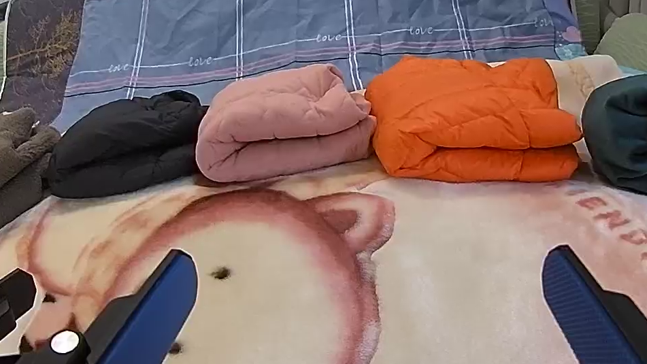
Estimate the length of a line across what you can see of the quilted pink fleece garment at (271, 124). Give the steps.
True span ≈ 20.7 cm
Edges: (198, 139), (369, 105)
Apparent span = √((369 − 198)² + (139 − 105)²) = 174 px
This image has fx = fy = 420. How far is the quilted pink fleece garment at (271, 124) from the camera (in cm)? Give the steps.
Depth = focal length × true span ÷ apparent span = 420 × 20.7 ÷ 174 = 50.0 cm
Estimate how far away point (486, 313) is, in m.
0.28
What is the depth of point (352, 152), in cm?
50.1
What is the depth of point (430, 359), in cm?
25.6
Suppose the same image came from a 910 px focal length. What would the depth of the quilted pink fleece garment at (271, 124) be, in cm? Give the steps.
Depth = focal length × true span ÷ apparent span = 910 × 20.7 ÷ 174 = 108.3 cm
